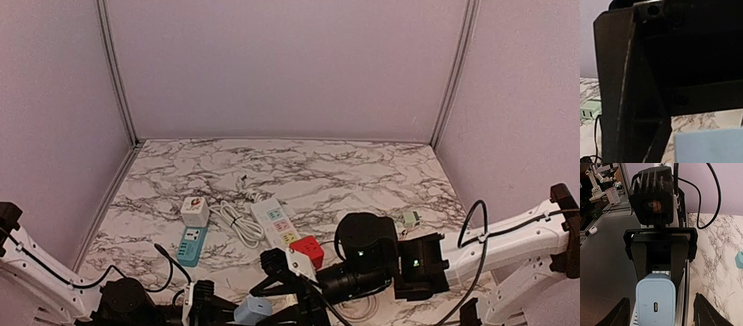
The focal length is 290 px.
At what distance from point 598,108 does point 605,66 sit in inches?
19.64

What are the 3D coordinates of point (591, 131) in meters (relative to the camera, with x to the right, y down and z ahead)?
(-0.139, 0.092, 0.543)

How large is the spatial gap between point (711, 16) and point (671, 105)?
0.053 m

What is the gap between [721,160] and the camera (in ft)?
0.180

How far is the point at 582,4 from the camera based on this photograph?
83.0cm

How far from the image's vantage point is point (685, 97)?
5.74 inches

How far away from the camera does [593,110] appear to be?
58.1cm

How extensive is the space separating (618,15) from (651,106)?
4.2cm

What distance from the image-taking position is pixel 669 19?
0.123m

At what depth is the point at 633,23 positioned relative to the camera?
116 mm

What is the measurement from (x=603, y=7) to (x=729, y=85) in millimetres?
732

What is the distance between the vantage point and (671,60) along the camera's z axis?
139 mm

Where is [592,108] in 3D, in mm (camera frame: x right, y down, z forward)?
(-145, 53, 583)

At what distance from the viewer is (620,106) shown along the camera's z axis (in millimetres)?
94

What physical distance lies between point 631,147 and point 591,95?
0.644 meters

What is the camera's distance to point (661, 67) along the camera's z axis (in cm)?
14.1

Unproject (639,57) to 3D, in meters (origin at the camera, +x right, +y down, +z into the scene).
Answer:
(-0.009, -0.010, 0.120)
